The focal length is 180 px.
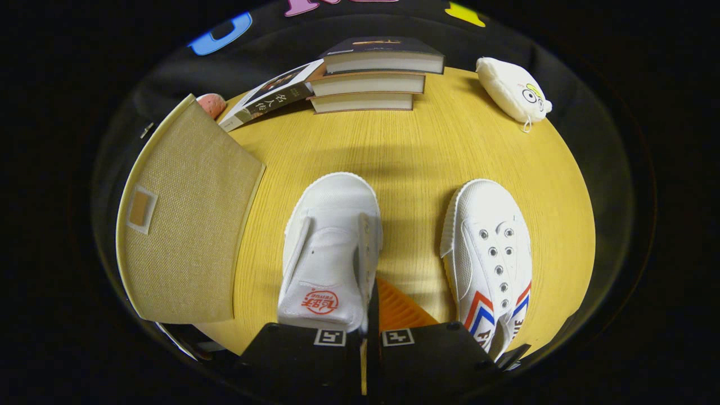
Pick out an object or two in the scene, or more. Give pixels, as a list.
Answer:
- storage box (185, 225)
- white plush pouch (513, 90)

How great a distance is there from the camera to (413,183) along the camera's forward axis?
0.199m

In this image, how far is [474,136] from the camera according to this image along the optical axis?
0.707 feet

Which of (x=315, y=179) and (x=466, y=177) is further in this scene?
(x=315, y=179)

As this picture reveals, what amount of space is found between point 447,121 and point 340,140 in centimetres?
16.6

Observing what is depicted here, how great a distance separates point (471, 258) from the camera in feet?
0.396

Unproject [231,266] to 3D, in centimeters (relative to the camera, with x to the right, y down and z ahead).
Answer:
(-17.0, 8.3, 17.9)

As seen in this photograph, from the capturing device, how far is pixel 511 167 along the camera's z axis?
188mm

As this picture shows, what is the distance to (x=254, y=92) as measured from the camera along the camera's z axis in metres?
0.292

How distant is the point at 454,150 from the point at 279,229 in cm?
24.7

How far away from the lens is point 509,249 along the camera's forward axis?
0.117 metres

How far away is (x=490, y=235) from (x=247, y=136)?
16.59 inches

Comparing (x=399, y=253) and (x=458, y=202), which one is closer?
(x=458, y=202)

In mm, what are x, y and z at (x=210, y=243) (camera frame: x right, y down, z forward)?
(-172, 43, 148)

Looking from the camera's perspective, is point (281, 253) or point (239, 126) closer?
point (281, 253)

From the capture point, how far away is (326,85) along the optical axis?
207mm

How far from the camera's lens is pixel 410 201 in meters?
0.192

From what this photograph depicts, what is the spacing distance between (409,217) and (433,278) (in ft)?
0.243
